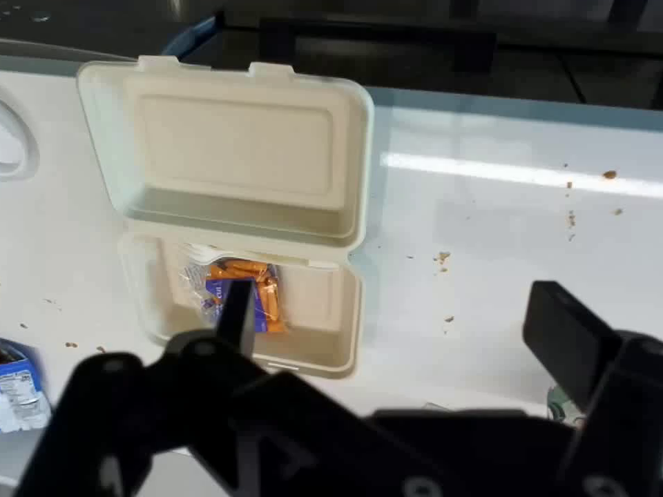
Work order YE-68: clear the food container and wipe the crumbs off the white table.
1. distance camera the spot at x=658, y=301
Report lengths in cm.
The camera is 44.1 centimetres from the spot at x=658, y=301.
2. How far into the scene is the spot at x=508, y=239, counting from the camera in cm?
About 43.4 centimetres from the camera.
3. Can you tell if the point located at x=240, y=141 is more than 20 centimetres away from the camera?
Yes.
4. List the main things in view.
Takeout container, snack packet, fork, crumbs, white table, black gripper
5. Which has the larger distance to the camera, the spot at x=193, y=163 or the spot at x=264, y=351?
The spot at x=264, y=351 lies farther out.
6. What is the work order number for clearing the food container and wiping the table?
YE-68
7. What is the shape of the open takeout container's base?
Rectangular with rounded corners
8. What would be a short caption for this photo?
Open takeout container on a crumb-strewn table
